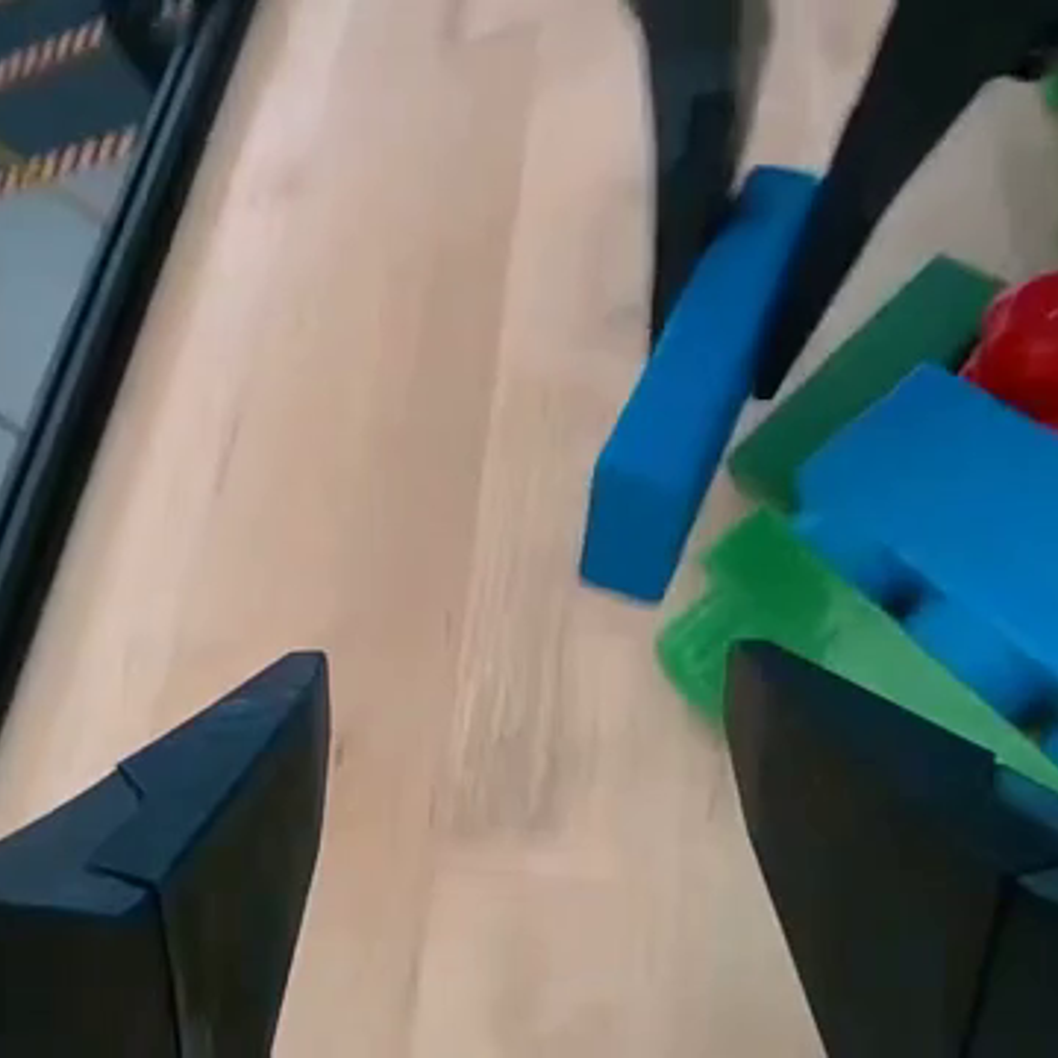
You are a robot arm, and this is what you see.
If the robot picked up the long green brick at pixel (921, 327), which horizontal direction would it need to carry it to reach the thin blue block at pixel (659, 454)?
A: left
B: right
A: left

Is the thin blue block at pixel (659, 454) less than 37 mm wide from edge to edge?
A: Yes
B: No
A: Yes

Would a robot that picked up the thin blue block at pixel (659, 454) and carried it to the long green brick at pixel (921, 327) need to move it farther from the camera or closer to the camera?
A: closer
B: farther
B: farther

